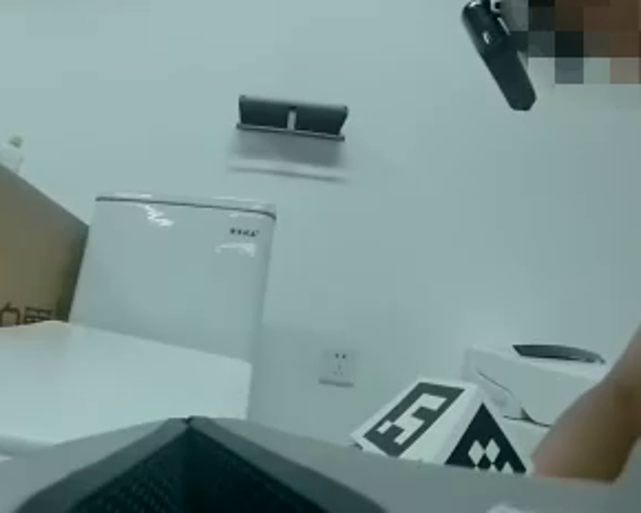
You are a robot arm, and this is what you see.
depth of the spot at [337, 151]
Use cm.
That's 95.6 centimeters.
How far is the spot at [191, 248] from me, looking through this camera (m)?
The spot at [191, 248] sits about 0.556 meters away.
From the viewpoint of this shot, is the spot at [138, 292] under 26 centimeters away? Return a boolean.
false
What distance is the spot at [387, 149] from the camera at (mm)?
989 millimeters or so.
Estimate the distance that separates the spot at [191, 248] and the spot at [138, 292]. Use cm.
About 12.5 centimeters apart.
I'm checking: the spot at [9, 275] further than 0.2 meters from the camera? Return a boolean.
true
